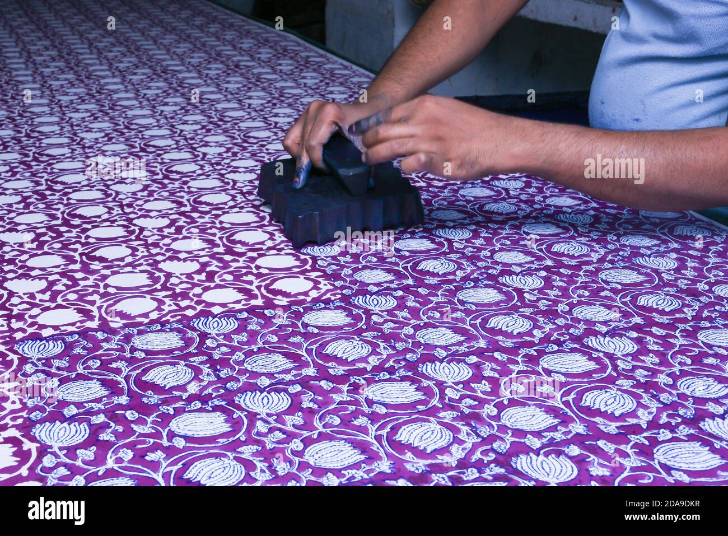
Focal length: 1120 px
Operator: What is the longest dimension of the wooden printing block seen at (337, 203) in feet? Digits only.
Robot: 0.6
